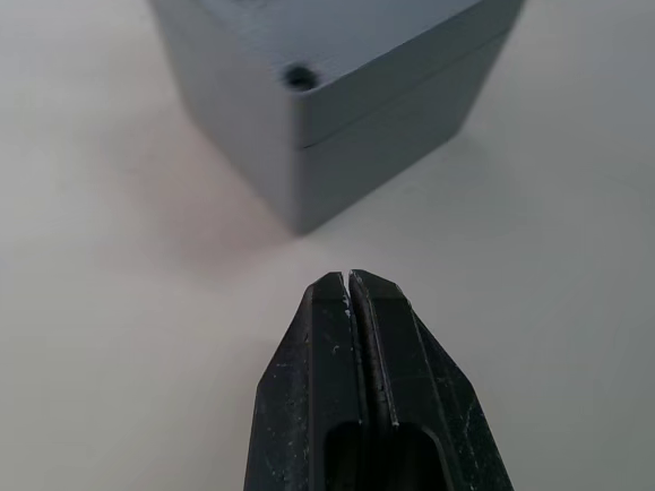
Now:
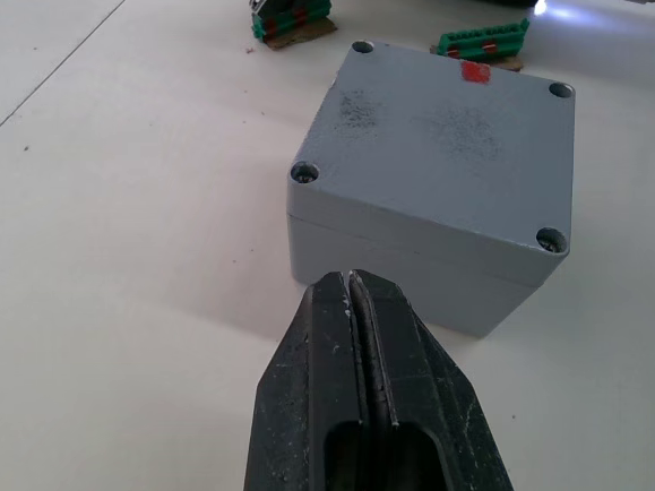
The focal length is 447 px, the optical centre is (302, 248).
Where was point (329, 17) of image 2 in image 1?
out of view
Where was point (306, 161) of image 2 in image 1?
moved
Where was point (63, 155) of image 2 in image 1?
out of view
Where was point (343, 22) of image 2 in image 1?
out of view
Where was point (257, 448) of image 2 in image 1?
on the gripper
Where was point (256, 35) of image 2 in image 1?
out of view
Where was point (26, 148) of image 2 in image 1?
out of view
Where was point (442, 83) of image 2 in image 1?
out of view
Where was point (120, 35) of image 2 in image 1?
out of view
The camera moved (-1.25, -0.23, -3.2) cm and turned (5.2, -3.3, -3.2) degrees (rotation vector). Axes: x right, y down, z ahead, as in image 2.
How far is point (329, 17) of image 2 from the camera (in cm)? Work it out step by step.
In image 1: out of view, so can't triangulate
Depth ≈ 23.4 cm
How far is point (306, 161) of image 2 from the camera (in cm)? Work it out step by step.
In image 1: it moved, so can't triangulate
Depth ≈ 11.5 cm
